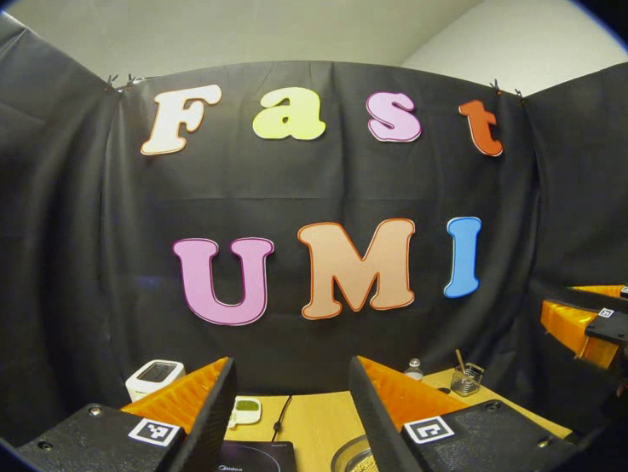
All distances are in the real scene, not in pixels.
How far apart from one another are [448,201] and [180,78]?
41.29 inches

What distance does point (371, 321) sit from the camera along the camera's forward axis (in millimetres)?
749

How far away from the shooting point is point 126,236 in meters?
0.711

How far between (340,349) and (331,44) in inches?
85.71

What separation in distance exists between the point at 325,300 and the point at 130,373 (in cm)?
76.2

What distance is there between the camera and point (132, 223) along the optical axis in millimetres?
712

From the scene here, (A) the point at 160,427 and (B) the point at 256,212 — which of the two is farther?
(B) the point at 256,212

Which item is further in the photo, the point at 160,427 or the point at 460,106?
the point at 460,106

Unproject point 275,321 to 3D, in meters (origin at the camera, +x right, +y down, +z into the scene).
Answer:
(-0.106, 0.275, 0.731)

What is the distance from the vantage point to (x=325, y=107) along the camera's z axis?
0.747 meters

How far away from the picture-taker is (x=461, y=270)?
2.519 feet

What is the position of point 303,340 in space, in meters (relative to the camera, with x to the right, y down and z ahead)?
(-0.025, 0.347, 0.740)

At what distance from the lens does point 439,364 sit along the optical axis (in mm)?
788

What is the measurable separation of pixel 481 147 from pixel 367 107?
1.423 feet

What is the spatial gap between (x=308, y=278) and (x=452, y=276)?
1.484ft

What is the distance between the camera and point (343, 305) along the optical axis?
2.434 feet

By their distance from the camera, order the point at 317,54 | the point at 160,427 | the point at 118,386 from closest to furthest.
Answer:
the point at 160,427 → the point at 118,386 → the point at 317,54

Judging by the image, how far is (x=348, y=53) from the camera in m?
1.675

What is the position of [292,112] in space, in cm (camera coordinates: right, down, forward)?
(-5.8, -42.4, 74.3)

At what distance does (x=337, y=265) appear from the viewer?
0.729 m

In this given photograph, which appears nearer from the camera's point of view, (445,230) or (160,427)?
(160,427)

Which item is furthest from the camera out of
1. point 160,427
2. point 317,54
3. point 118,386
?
point 317,54

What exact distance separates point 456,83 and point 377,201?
68.0 centimetres
